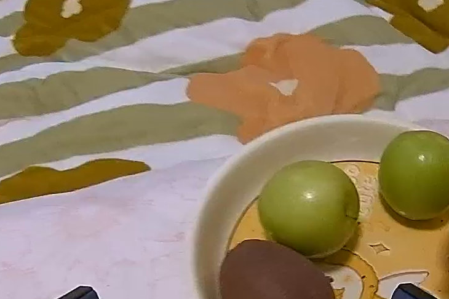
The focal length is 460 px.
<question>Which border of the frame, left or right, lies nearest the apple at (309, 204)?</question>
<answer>right</answer>
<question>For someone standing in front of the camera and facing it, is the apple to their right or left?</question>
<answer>left</answer>
